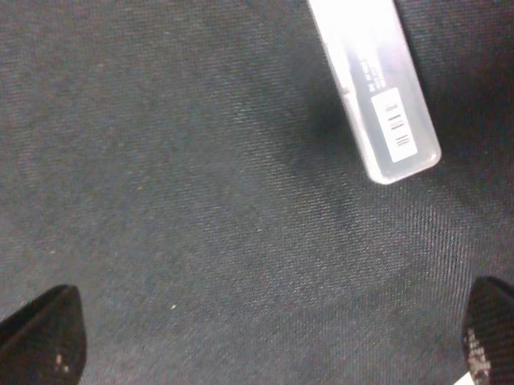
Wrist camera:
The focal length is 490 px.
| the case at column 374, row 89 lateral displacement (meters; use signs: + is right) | 0.051 |
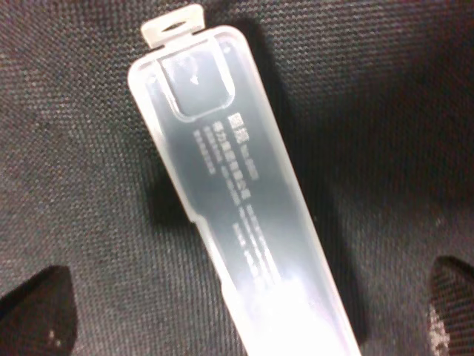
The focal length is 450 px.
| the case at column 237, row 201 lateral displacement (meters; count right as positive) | -0.005 |
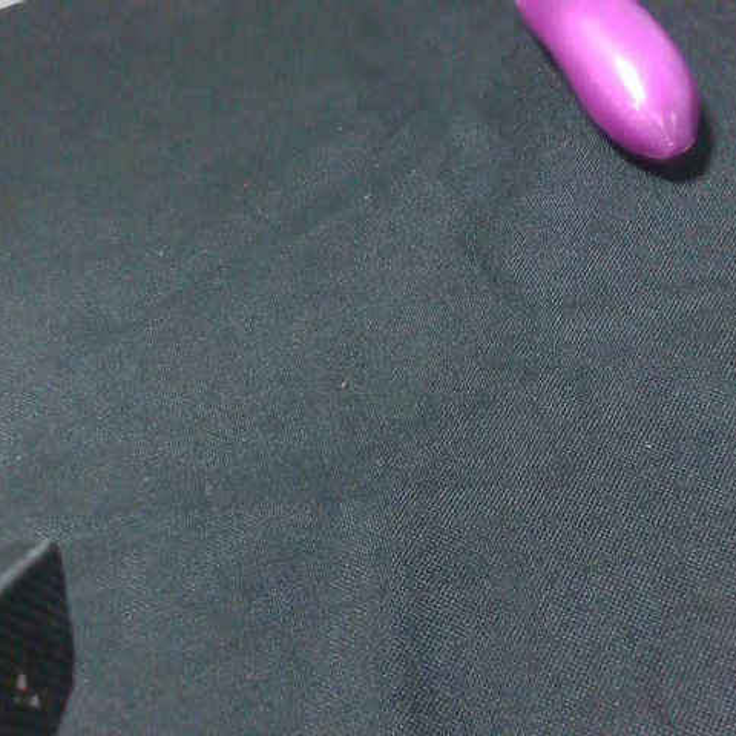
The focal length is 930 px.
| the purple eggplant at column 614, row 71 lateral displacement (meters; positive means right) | 0.099 |
